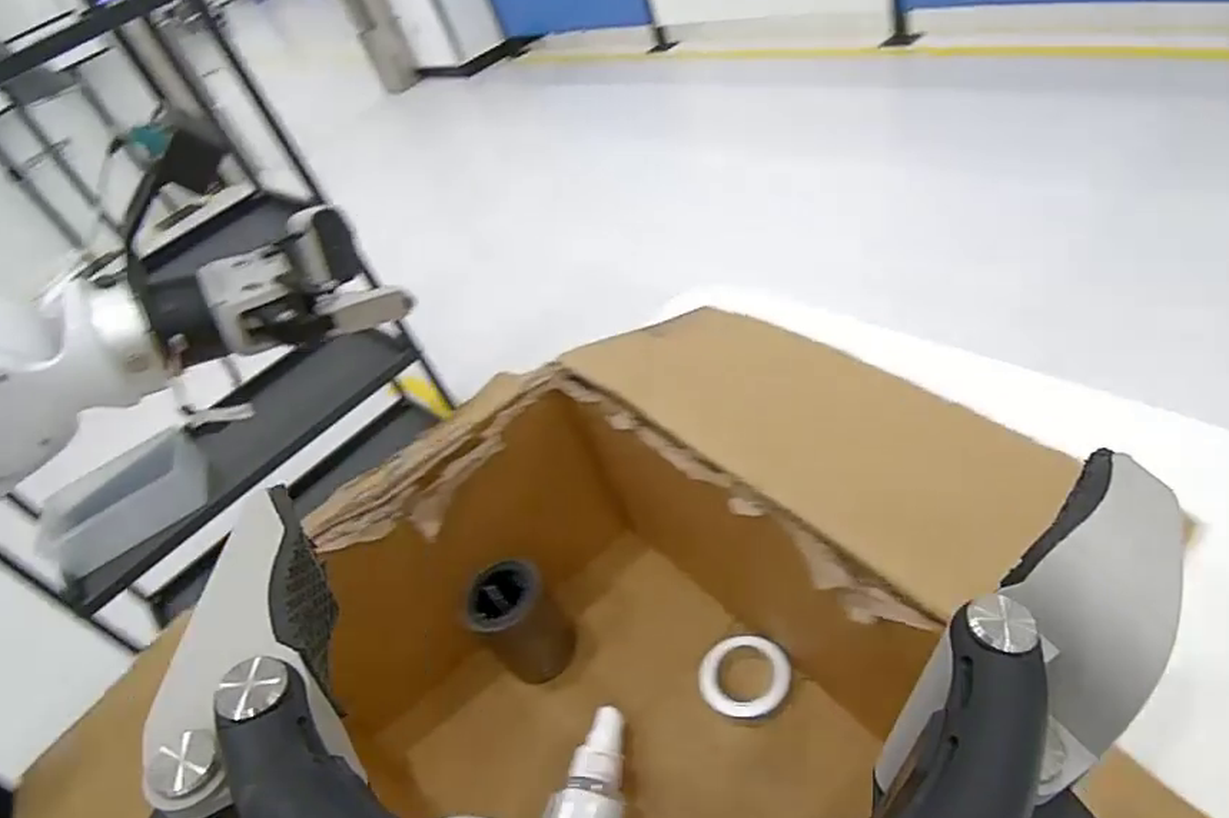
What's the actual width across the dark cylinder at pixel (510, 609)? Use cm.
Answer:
Probably around 4.0cm.
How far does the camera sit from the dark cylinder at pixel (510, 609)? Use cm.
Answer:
41.9cm.
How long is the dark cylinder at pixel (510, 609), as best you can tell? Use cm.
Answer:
I'd put the dark cylinder at pixel (510, 609) at 7.8cm.
